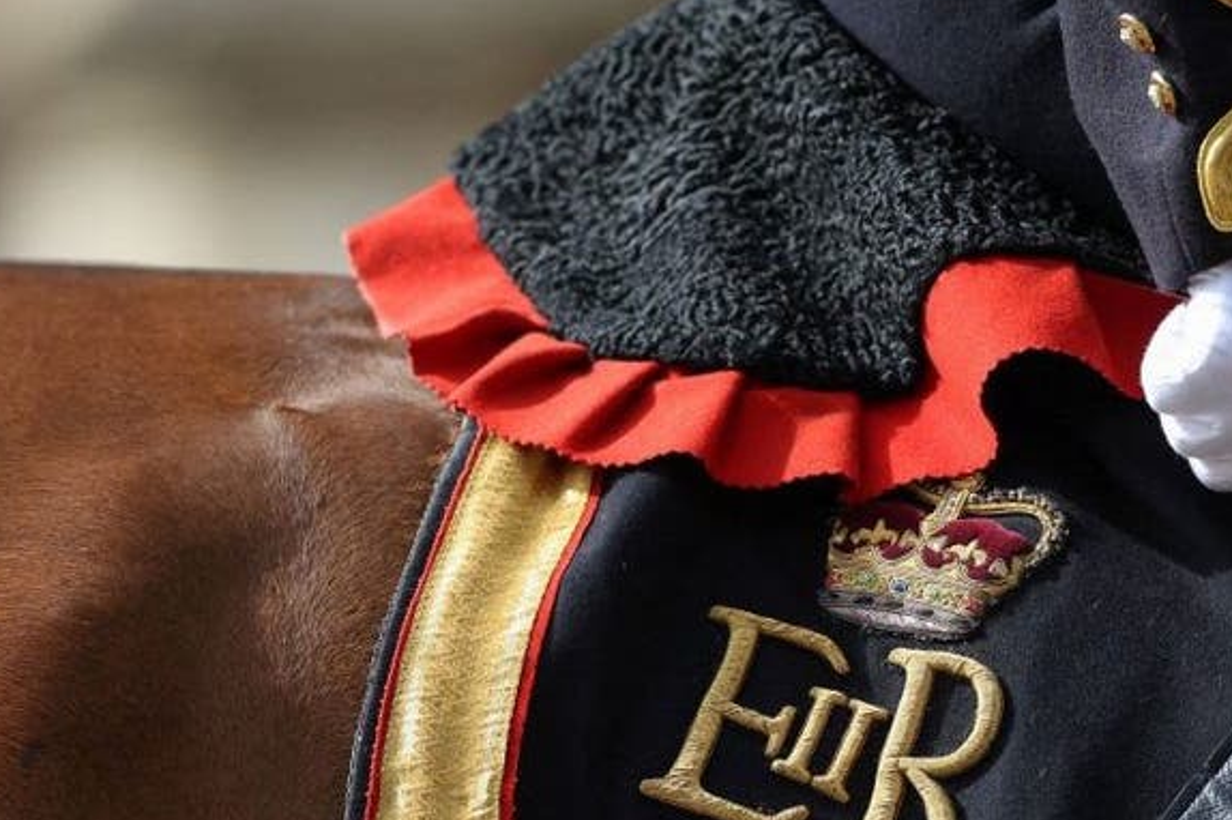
Input: Along the viewing direction, how far away is the eiir monogram at pixel (848, 748)?
Output: The eiir monogram at pixel (848, 748) sits 1.31 metres from the camera.
Input: What depth would a depth sensor at the camera report for the red ruffled trim at pixel (732, 411)?
Output: The red ruffled trim at pixel (732, 411) has a depth from the camera of 1.35 metres.
Input: what depth is the point at (413, 496) at
Output: The image puts the point at (413, 496) at a depth of 1.37 metres.
Input: What's the camera's distance to the point at (162, 426)?
Output: Seen from the camera, the point at (162, 426) lies at a depth of 1.38 metres.
